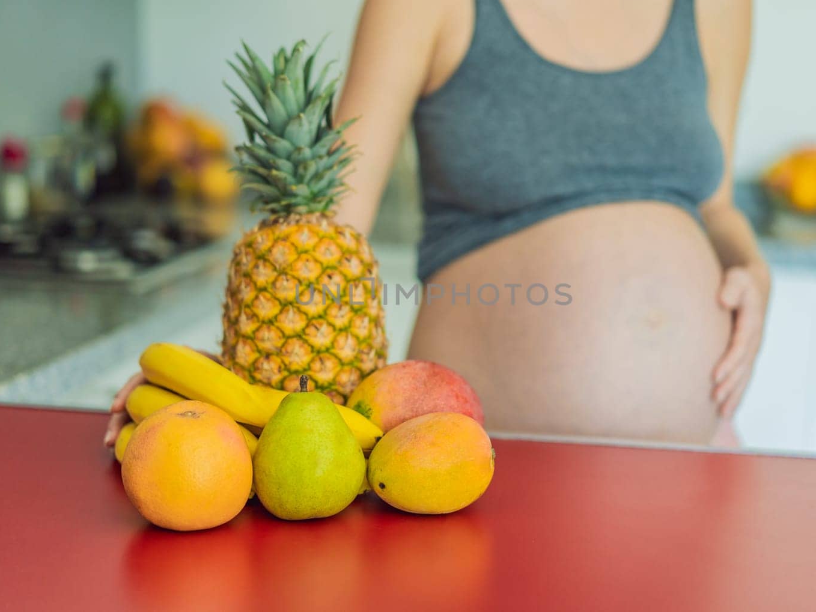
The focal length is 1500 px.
width across the orange located at (187, 467): 9.0 cm.
estimated width of the green pear located at (307, 458): 7.6 cm.
real length of the pineapple located at (297, 242): 27.3 cm.
object length the bunch of bananas located at (214, 391): 19.1 cm.
the orange located at (187, 467) range from camera: 102.2 cm.
